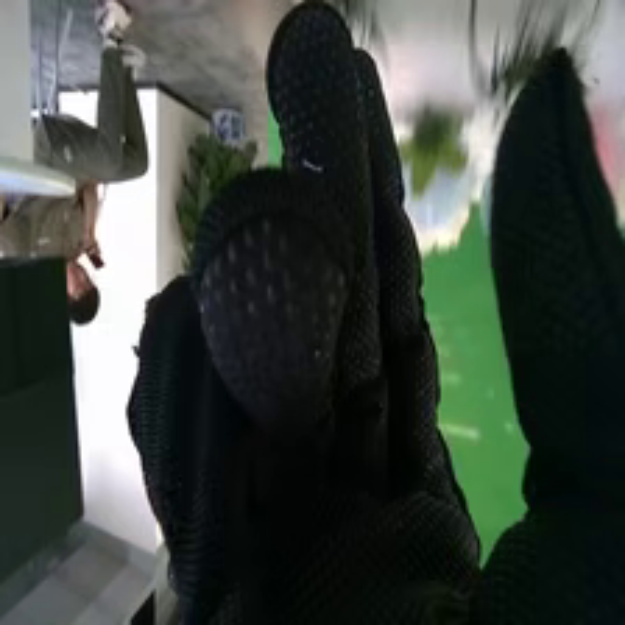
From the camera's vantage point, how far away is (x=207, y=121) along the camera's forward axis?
112.84 inches

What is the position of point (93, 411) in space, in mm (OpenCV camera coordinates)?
(-1979, 508, 2784)

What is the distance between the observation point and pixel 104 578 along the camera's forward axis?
2.645 metres

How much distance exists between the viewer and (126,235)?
2.625 metres

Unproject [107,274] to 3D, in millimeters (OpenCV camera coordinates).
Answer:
(-1785, -171, 2682)

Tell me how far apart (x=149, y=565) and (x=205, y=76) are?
2.364 metres

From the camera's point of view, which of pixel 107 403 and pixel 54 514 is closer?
pixel 54 514

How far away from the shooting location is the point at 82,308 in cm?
205.6

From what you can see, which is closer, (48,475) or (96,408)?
(48,475)

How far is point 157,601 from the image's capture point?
273.4 cm

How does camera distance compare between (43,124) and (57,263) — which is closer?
(57,263)

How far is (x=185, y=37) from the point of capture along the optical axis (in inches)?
76.59

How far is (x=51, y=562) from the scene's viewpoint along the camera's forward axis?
8.861ft

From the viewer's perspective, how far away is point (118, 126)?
6.369 feet

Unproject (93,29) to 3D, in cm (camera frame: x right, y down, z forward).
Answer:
(-133.2, -94.8, 187.3)

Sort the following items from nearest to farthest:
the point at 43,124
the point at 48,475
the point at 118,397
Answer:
the point at 48,475
the point at 43,124
the point at 118,397

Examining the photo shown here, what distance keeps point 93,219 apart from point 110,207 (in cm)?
64.5

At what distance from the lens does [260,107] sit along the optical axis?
8.835ft

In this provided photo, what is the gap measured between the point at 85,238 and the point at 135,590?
169.0 cm

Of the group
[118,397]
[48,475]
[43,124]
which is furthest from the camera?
[118,397]

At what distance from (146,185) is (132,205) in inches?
6.45

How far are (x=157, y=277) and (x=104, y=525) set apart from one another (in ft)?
4.597

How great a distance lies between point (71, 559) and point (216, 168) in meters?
2.305
